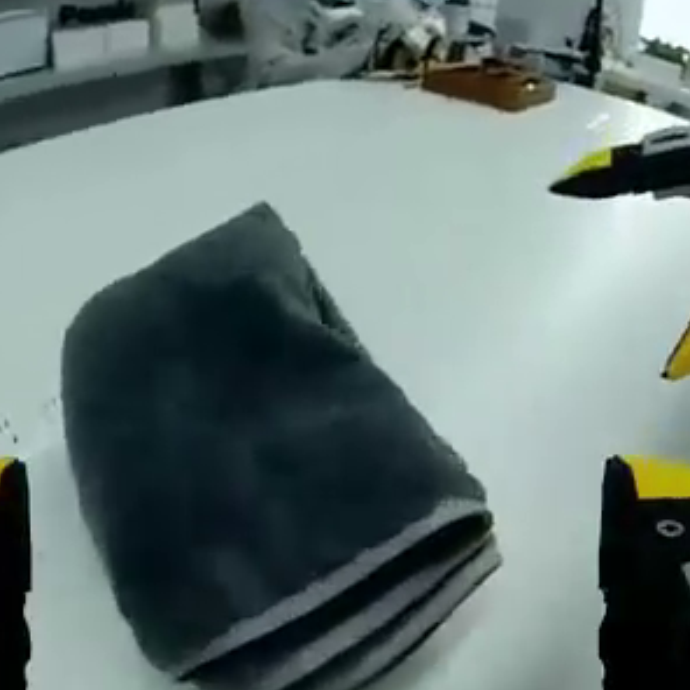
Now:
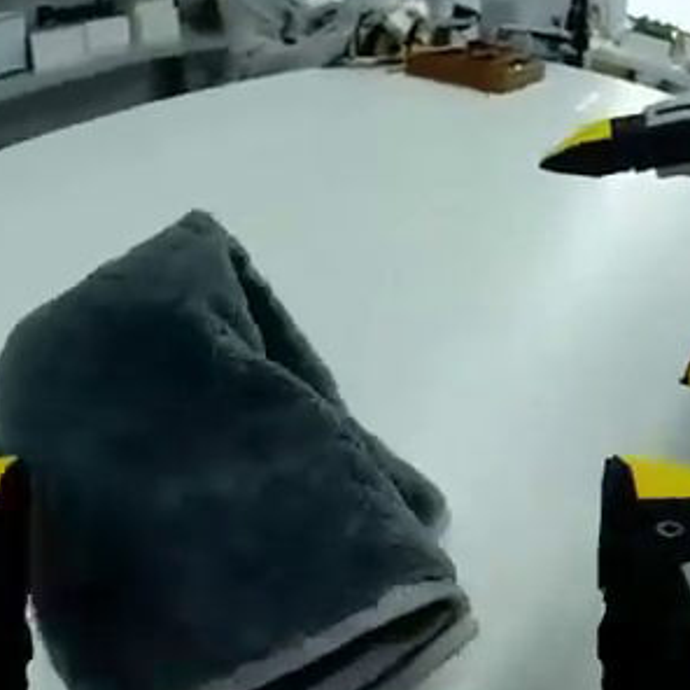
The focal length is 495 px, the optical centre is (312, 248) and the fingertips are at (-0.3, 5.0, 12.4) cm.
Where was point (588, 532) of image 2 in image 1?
[589, 533]
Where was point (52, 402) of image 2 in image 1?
[125, 369]
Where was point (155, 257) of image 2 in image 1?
[226, 241]
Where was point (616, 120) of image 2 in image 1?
[617, 148]
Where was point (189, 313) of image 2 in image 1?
[261, 287]
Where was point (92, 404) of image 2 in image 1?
[165, 370]
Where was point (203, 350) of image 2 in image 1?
[274, 319]
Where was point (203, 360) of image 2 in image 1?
[274, 327]
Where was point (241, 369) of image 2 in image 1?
[309, 334]
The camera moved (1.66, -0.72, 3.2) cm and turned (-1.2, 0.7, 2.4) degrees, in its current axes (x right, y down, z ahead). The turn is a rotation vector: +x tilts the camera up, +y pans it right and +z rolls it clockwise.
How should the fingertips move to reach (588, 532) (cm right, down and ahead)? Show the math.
Match in image 1: (589, 533)
Lens distortion: too large to triangulate
Estimated depth ~ 18.0 cm
Right of the camera ~ 13.2 cm
Down from the camera ~ 13.6 cm
From the fingertips = (right, down, depth) - fingertips = (13.2, 13.6, 18.0) - (-0.3, 5.0, 12.4) = (13.5, 8.6, 5.6) cm
Would closing now pinch that exact spot? no
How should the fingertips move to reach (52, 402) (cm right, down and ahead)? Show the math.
Match in image 1: (125, 369)
Lens distortion: too large to triangulate
Estimated depth ~ 13.7 cm
Right of the camera ~ -8.3 cm
Down from the camera ~ 4.9 cm
From the fingertips = (right, down, depth) - fingertips = (-8.3, 4.9, 13.7) - (-0.3, 5.0, 12.4) = (-8.0, -0.1, 1.3) cm
Would closing now pinch that exact spot? no
